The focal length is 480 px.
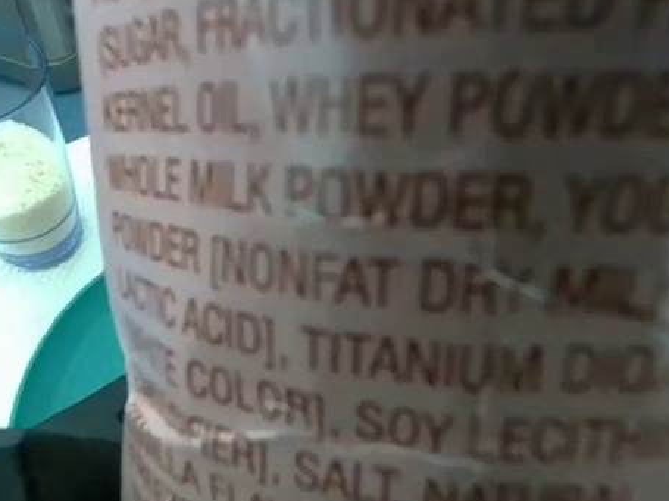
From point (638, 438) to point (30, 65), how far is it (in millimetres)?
299

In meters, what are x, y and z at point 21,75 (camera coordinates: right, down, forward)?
(-0.175, -0.098, 0.250)

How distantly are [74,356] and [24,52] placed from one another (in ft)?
0.578

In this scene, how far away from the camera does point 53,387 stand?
0.861 feet

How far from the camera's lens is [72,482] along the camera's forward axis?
0.126 ft

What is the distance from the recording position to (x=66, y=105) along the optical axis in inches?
15.92

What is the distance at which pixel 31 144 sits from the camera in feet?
0.757

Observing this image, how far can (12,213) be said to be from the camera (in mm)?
253

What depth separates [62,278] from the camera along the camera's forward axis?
12.77 inches

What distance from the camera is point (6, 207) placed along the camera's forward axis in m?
0.248

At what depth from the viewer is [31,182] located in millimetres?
245

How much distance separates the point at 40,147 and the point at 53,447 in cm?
25.2

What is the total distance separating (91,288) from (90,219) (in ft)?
0.278

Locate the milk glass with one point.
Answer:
(2, 159)

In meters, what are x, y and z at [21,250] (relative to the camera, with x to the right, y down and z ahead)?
(-0.202, 0.000, 0.288)
